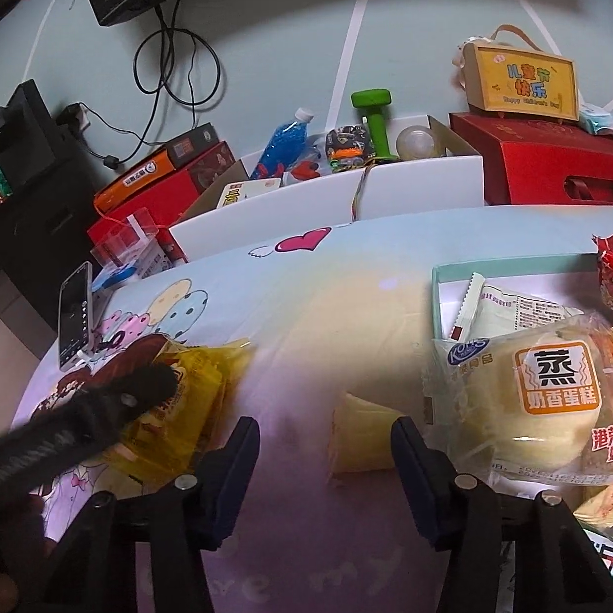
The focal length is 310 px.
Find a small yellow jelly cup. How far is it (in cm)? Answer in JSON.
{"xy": [359, 434], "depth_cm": 11.9}
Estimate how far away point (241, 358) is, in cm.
20.6
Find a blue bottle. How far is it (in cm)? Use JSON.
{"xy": [284, 144], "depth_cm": 46.8}
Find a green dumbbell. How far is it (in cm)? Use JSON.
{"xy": [374, 117], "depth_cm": 43.6}
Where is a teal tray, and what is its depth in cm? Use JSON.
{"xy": [515, 273], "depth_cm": 16.4}
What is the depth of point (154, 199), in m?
0.45
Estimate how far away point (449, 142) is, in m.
0.36
